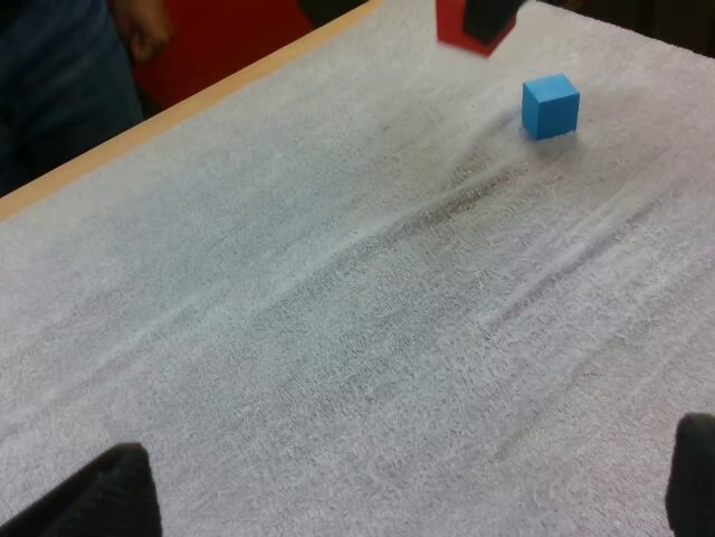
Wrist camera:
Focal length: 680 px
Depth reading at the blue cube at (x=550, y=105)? 61.9cm.
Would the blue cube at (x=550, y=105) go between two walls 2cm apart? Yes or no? No.
